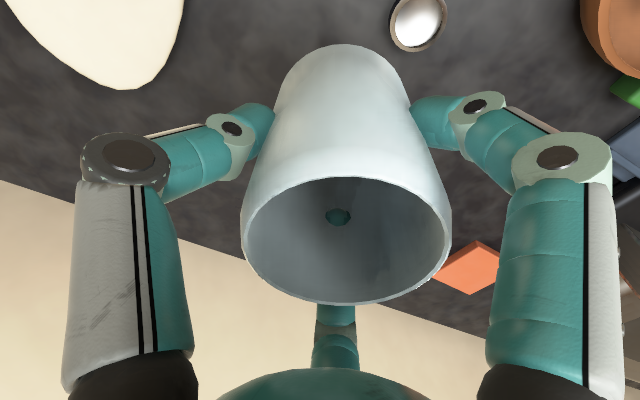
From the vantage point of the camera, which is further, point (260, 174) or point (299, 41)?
point (299, 41)

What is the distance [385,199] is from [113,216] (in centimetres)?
11.4

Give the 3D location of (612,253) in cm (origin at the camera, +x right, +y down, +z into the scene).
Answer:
(5.0, 0.9, 5.3)

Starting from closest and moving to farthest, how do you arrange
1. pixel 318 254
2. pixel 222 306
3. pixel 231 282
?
pixel 318 254
pixel 222 306
pixel 231 282

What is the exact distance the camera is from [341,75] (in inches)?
4.53

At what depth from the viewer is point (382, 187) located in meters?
0.156

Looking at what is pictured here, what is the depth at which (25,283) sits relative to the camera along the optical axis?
60.7 cm

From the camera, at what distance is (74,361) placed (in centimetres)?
4.7

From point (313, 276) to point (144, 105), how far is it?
367mm

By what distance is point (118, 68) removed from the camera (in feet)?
1.103

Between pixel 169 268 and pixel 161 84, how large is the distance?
1.224ft

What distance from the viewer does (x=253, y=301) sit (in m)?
0.812

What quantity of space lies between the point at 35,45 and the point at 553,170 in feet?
1.584

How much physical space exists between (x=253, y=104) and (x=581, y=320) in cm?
10.9

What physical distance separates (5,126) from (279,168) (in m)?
0.532

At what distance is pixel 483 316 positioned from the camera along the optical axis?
2.315ft

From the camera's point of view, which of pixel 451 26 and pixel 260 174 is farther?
pixel 451 26

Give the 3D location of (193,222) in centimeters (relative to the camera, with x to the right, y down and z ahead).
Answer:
(-21.5, 3.8, 52.7)

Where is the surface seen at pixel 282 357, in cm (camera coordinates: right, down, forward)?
(-9.1, 38.4, 75.4)

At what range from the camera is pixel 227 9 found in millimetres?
309

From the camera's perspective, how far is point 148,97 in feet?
1.234

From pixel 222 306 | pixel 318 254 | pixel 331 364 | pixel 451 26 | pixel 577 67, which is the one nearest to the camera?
pixel 331 364
